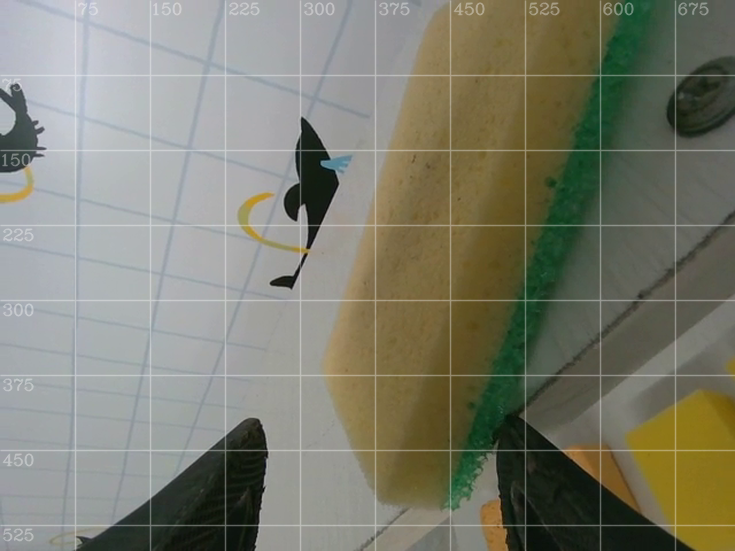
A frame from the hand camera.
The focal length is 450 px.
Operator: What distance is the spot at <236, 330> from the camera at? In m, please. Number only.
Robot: 0.47
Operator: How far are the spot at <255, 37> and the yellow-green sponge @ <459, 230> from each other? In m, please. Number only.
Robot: 0.26
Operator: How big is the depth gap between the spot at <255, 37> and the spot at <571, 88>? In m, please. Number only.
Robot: 0.20
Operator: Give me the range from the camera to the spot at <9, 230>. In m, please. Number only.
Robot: 0.36
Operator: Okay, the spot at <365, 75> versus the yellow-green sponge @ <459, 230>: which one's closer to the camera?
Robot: yellow-green sponge @ <459, 230>
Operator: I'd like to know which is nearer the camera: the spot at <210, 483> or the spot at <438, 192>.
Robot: spot at <210, 483>
